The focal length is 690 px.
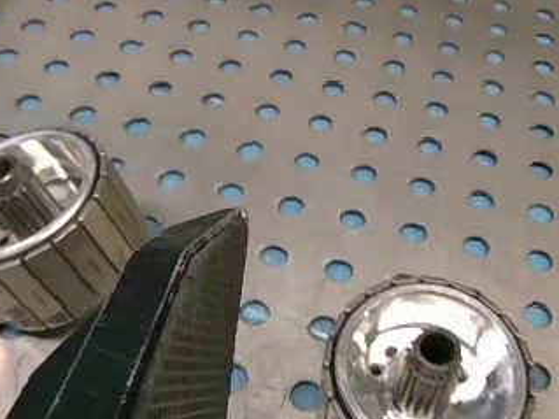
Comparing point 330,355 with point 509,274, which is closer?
point 330,355

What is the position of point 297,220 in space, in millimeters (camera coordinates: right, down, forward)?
(4, 2, 167)

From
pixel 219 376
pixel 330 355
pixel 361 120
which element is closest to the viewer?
pixel 219 376

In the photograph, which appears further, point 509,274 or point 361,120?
point 361,120

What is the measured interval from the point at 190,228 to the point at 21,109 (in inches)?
4.46

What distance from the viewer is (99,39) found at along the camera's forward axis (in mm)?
206

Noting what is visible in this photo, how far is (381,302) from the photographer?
12.4cm

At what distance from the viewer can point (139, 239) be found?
152mm

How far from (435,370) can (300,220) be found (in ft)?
0.22

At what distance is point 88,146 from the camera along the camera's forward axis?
0.465ft

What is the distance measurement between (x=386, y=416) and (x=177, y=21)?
0.14 m

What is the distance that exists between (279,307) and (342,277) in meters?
0.02

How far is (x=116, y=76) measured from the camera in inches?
7.79

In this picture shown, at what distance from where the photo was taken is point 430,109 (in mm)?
194

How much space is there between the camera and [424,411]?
113 millimetres

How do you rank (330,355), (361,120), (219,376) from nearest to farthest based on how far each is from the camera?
(219,376), (330,355), (361,120)

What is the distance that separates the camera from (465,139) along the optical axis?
0.18 meters

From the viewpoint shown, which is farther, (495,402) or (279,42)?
(279,42)

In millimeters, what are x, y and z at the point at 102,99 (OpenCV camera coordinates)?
(-48, -30, 191)

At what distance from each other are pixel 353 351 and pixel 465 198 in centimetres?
6.9

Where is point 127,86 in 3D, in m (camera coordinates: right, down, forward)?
(-0.042, -0.034, 0.194)

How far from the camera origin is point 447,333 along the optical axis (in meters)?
0.11
